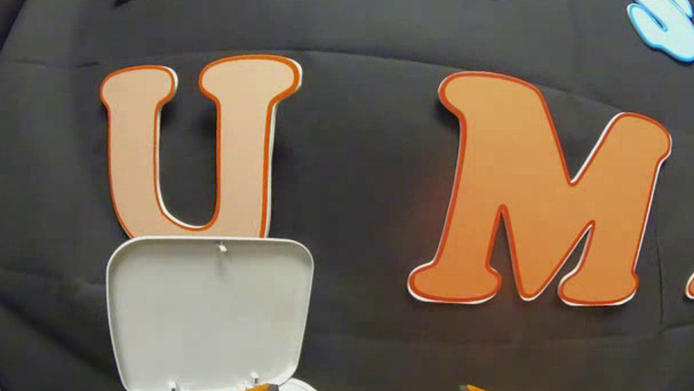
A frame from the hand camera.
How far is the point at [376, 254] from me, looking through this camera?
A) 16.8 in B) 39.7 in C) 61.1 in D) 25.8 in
A
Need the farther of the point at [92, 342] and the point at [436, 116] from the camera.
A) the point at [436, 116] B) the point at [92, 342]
B
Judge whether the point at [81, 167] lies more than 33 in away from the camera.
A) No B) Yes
A
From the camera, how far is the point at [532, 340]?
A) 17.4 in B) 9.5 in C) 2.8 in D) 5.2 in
A
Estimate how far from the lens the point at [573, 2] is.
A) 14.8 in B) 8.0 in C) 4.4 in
A
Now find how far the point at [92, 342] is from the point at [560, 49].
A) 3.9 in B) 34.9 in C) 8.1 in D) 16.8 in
B
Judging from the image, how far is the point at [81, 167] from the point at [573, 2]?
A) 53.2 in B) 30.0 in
B
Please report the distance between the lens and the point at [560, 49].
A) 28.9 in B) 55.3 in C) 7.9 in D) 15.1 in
D
